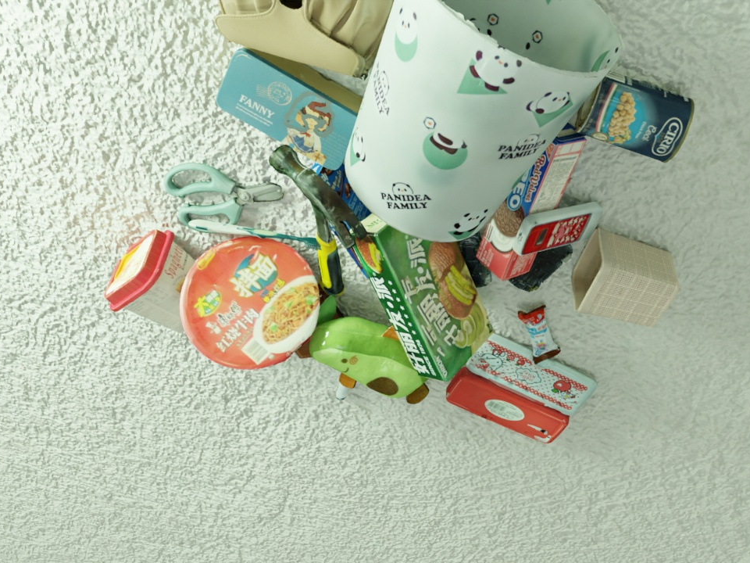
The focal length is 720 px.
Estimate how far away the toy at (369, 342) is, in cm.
107.6
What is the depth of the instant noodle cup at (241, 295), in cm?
102.7
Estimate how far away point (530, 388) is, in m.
1.111
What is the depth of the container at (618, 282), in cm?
94.1
